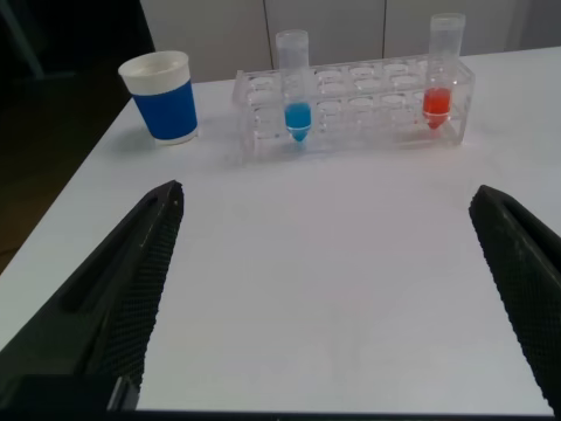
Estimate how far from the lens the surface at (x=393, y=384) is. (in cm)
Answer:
About 21.9 centimeters.
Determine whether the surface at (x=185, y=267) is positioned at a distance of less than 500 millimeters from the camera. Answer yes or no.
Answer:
Yes.
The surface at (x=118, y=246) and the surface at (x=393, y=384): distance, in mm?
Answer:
About 190 millimeters.
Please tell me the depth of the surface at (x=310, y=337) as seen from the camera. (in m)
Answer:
About 0.249 meters.
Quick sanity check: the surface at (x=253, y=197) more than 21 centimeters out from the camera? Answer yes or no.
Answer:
Yes.
